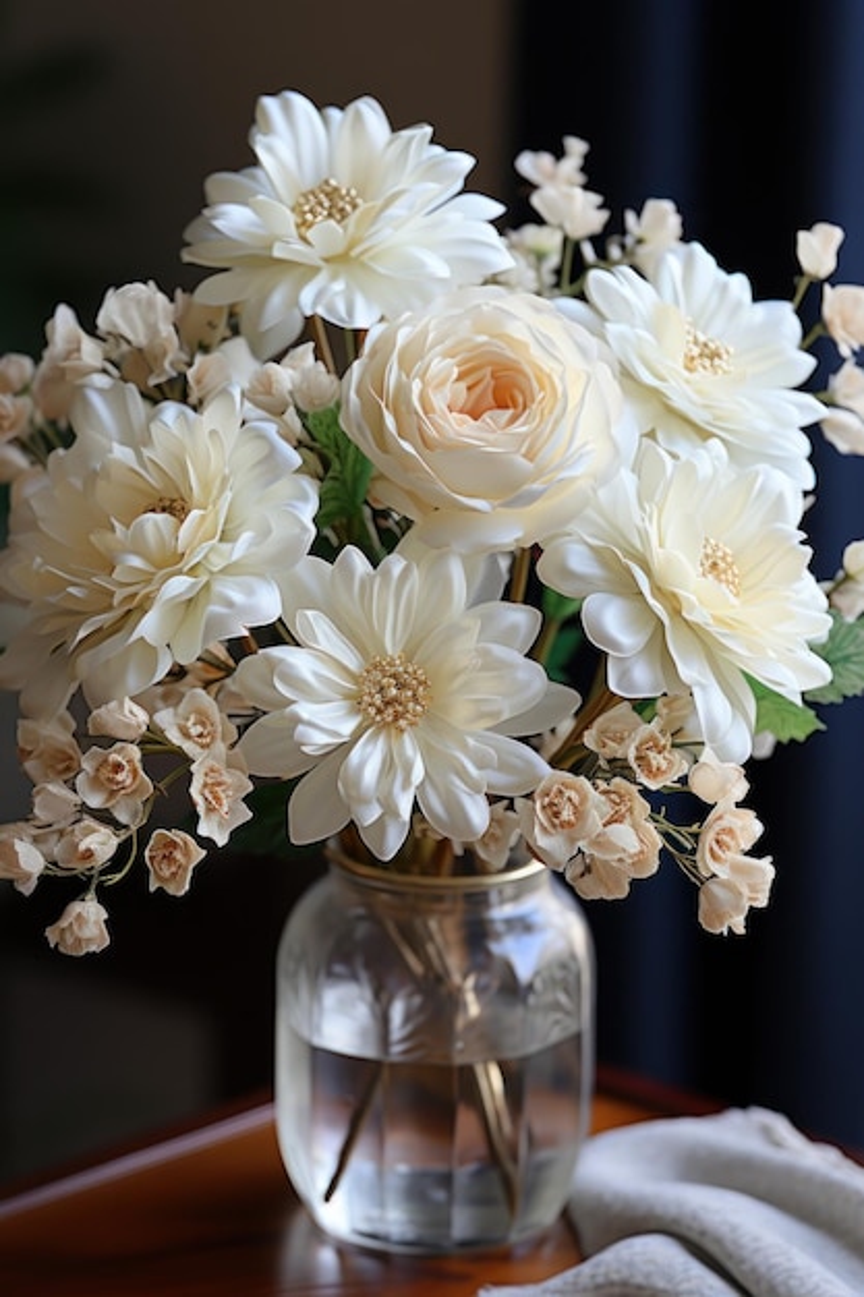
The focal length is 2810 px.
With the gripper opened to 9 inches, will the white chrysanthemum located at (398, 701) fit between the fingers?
yep
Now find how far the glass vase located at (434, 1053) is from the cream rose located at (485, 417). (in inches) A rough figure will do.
10 inches
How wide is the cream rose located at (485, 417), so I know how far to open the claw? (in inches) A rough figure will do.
4 inches
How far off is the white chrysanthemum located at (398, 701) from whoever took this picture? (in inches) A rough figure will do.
36 inches
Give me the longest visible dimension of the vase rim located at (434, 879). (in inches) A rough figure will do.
3 inches
